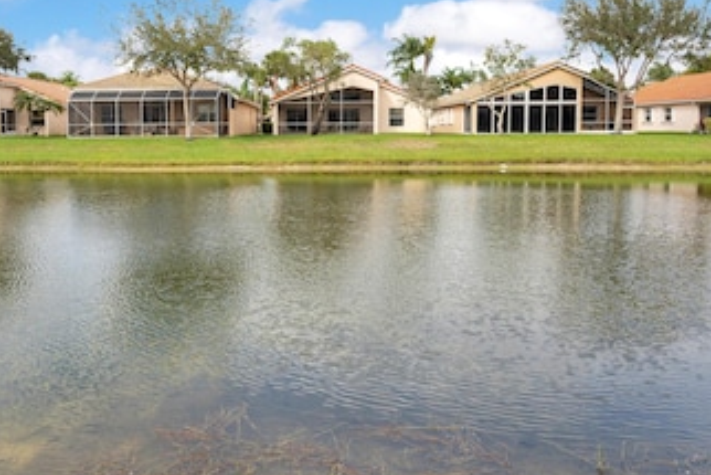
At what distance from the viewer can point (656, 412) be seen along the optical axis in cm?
702

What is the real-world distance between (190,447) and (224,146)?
3485cm

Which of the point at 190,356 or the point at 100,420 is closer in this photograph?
the point at 100,420

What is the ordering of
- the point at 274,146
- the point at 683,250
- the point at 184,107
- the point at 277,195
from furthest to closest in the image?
1. the point at 184,107
2. the point at 274,146
3. the point at 277,195
4. the point at 683,250

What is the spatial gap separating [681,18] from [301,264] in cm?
4645

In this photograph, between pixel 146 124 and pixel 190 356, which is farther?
pixel 146 124

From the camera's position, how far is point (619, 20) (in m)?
50.9

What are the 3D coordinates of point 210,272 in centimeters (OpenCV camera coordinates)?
(-244, 58, 1235)

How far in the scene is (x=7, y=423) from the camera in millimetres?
6221

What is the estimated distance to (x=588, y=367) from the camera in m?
8.12

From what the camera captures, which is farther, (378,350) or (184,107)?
(184,107)

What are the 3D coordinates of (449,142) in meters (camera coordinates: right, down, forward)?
(4.97, -5.25, 41.19)

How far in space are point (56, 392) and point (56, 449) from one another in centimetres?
131

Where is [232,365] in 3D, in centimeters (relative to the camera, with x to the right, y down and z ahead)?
(-130, 132, 785)

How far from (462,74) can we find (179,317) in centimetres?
7316

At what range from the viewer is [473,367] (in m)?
7.98

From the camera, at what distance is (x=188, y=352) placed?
326 inches

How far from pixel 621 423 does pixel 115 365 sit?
4.79m

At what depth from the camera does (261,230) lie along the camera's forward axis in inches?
666

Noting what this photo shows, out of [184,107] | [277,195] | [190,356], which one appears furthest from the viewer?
[184,107]

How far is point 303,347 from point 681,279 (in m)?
6.97

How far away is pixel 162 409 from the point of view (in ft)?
21.7

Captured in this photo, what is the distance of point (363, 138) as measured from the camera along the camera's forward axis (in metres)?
44.7
